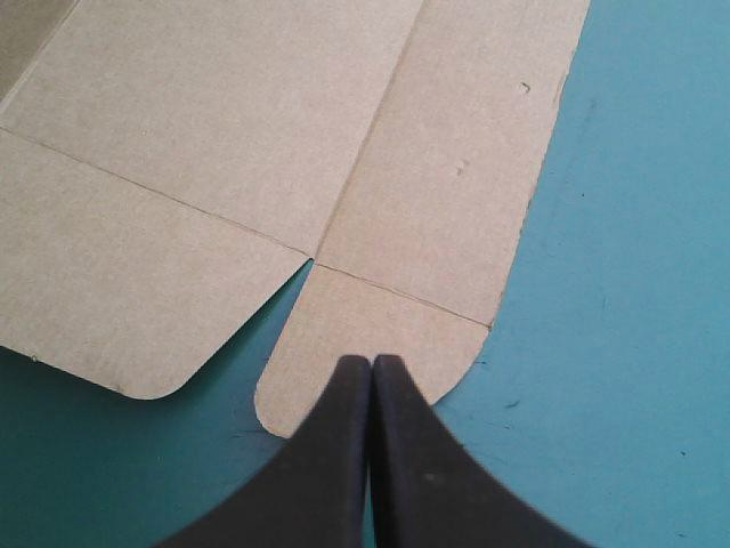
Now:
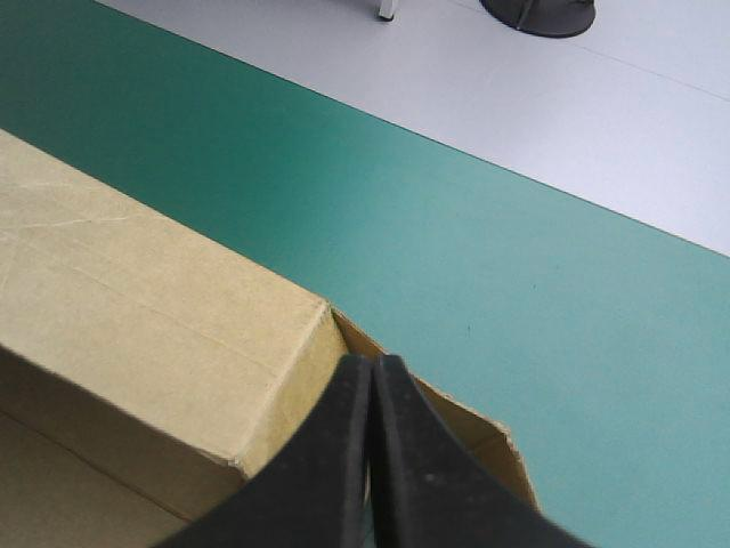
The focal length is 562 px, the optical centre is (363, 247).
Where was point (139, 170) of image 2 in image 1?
out of view
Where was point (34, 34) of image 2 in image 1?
out of view
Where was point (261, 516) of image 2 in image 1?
on the gripper
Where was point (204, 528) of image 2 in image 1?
on the gripper
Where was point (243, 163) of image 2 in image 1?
out of view
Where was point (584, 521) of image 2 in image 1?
out of view
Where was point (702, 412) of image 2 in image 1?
out of view
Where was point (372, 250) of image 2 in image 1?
out of view
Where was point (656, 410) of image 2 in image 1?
out of view
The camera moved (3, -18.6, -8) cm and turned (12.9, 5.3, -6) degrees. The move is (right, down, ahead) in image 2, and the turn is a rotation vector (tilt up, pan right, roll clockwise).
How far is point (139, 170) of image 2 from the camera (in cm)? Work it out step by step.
In image 1: out of view, so can't triangulate
Depth ≈ 58.4 cm
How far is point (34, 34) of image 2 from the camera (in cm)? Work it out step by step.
In image 1: out of view, so can't triangulate
Depth ≈ 68.2 cm
